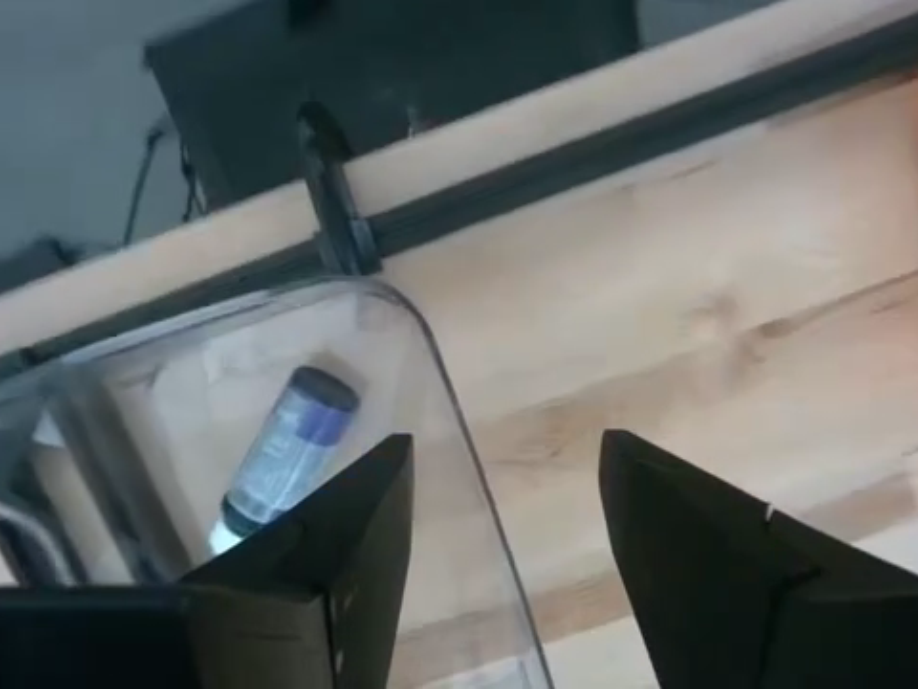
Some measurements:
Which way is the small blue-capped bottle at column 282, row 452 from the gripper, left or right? left
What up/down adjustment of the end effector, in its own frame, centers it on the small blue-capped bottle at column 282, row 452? down: 84 mm
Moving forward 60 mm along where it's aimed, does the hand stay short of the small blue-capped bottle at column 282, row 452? yes
